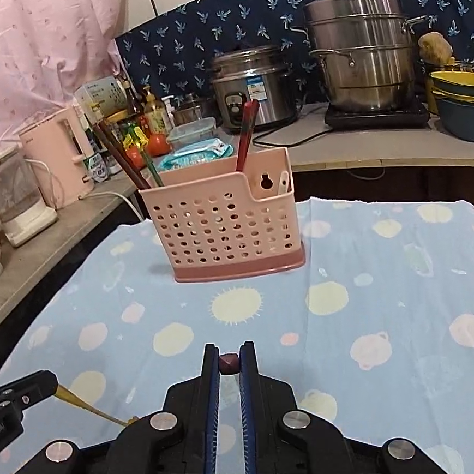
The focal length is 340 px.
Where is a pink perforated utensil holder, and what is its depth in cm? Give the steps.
Pixel: (223, 223)
Opposite edges: (157, 232), (295, 206)
Apparent span = sqrt((295 - 157)^2 + (232 - 206)^2) = 140 px
Actual span ≈ 18.2 cm
Depth = focal length * actual span / apparent span = 340 * 18.2 / 140 = 44.2 cm
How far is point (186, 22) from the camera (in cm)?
103.3
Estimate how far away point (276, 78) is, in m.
0.88
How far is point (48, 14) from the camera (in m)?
0.83
